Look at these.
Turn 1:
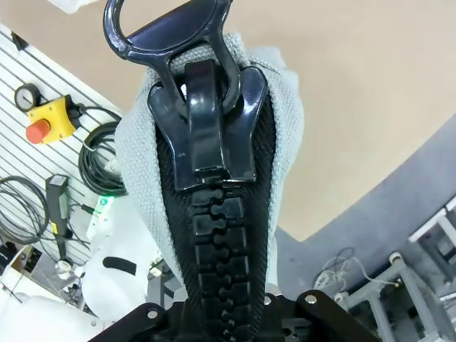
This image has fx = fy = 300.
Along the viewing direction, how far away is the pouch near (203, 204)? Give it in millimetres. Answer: ~72 mm
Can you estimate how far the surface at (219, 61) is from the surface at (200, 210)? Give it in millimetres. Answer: ~40 mm
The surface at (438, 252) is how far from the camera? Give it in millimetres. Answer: ~1627 mm
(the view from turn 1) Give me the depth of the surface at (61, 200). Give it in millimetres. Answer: ~601 mm
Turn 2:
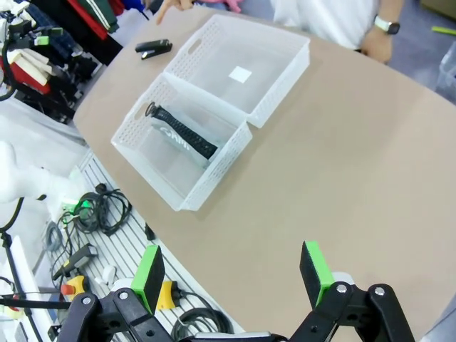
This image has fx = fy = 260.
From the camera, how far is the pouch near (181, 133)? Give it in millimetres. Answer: ~475 mm
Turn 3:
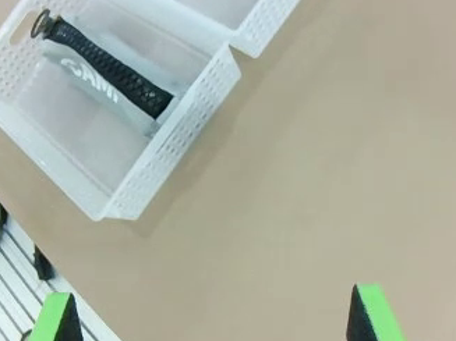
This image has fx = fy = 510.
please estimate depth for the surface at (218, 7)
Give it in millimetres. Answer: ~560 mm
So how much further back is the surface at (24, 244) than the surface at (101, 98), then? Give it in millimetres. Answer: ~192 mm
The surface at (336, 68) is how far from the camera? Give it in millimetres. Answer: ~493 mm
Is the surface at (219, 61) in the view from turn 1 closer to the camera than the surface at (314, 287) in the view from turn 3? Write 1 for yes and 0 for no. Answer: 1
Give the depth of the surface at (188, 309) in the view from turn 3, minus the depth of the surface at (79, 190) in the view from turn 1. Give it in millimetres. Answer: -137 mm
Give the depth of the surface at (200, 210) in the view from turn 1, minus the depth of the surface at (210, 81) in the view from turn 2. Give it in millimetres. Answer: -546 mm
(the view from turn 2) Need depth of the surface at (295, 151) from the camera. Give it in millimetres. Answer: ~480 mm
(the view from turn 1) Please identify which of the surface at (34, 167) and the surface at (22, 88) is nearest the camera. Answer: The surface at (22, 88)
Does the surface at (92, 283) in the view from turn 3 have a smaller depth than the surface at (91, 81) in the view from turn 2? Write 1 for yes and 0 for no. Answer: 1
